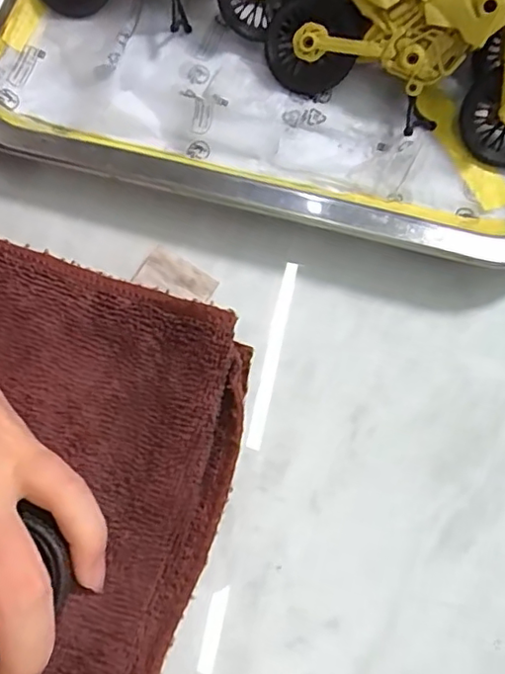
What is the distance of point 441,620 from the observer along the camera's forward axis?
209mm

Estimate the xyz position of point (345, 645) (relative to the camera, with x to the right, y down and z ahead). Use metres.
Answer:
(0.030, 0.102, 0.205)

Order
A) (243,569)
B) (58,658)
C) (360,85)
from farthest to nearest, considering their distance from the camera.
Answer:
1. (360,85)
2. (243,569)
3. (58,658)

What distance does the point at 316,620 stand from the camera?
0.21 m

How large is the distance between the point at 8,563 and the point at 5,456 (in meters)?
0.03

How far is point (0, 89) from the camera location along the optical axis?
23.4 cm

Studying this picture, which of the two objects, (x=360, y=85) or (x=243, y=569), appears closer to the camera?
(x=243, y=569)

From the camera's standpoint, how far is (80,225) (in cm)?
23.5

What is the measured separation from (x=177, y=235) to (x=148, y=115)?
53 mm

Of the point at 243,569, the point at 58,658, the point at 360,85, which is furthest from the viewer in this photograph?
the point at 360,85

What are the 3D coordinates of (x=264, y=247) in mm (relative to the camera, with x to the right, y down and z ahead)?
(5, -36, 230)

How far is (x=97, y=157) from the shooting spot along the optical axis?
0.718 ft

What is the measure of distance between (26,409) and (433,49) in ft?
0.68

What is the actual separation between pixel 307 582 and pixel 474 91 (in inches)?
8.16

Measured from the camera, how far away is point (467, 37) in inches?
8.62

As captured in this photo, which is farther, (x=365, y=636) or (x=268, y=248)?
(x=268, y=248)

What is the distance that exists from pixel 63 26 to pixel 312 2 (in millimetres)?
109

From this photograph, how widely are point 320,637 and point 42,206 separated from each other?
19.2cm

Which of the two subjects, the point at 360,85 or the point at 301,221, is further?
the point at 360,85

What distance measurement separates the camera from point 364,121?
0.806 feet

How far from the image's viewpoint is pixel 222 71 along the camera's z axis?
24.7cm

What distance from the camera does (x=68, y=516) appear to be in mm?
185

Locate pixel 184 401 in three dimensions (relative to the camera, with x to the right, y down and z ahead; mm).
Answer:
(-23, 21, 198)
